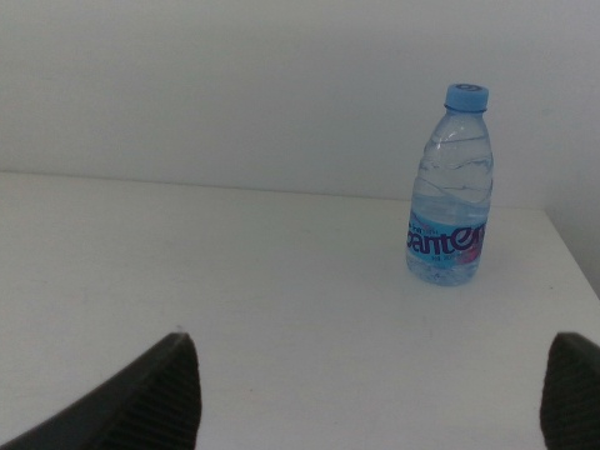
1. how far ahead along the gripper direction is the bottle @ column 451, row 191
Approximately 32.9 cm.
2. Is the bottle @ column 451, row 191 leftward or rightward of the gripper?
Right.
